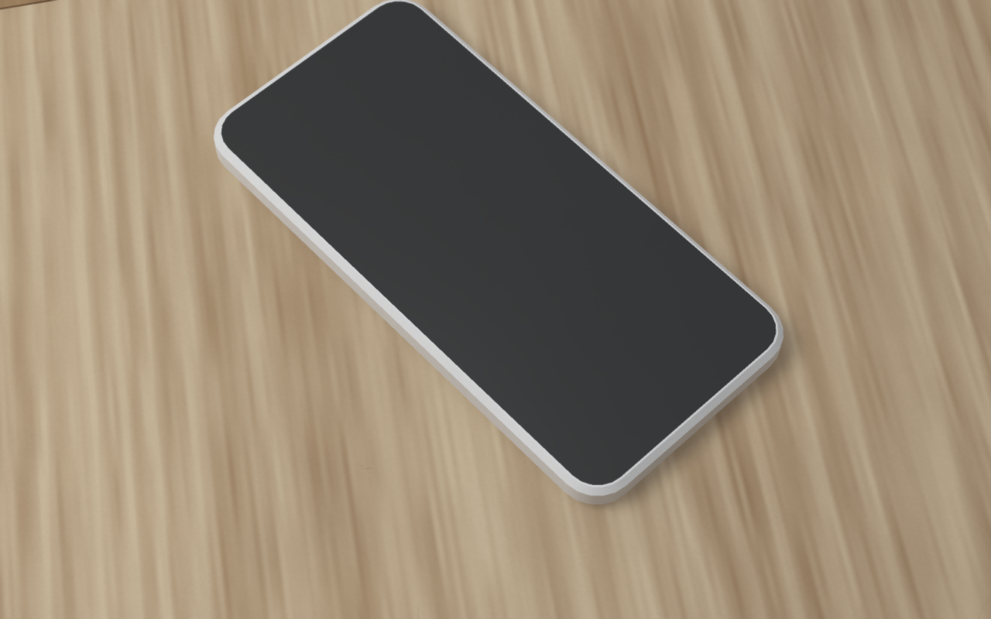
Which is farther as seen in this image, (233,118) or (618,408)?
(233,118)

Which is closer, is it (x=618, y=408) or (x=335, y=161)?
(x=618, y=408)

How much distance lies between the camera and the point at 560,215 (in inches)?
20.42

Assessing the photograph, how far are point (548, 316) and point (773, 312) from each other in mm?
56

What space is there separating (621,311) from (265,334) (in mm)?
89

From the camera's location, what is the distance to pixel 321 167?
525 millimetres

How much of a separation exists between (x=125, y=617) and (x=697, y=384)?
14.6 centimetres

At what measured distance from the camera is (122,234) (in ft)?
1.716

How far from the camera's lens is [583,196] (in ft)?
1.711

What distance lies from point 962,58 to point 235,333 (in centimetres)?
21.1

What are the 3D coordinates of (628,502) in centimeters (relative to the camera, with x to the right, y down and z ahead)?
(3.2, 4.6, 48.8)

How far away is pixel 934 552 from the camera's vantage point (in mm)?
483

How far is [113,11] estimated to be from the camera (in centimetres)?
55.9

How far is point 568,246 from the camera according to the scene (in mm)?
514

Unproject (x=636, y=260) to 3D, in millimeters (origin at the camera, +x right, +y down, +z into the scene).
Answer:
(35, -12, 512)

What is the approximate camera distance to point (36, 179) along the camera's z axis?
53.1 centimetres

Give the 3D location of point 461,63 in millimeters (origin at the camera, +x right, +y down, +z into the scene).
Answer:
(-9, -65, 542)

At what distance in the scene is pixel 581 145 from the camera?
0.530 meters

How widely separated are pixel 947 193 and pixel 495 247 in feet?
0.396

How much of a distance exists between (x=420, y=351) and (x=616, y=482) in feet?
0.199
